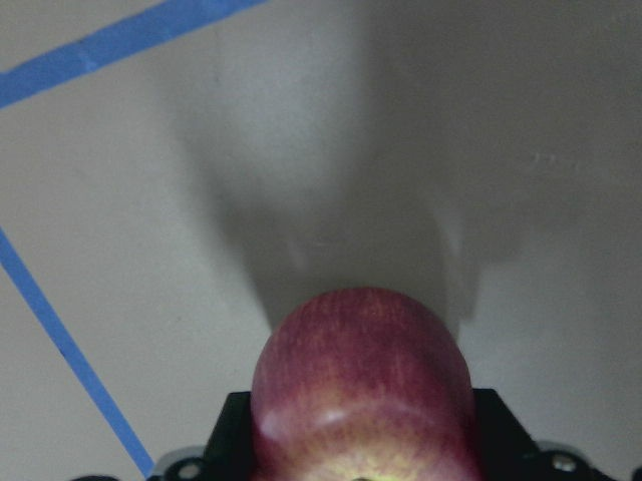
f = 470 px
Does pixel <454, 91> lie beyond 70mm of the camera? Yes.
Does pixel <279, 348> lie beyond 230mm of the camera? No.
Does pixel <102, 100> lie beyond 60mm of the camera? Yes.
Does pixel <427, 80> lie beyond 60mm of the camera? Yes.
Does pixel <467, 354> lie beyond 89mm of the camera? Yes.
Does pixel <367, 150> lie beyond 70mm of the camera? Yes.
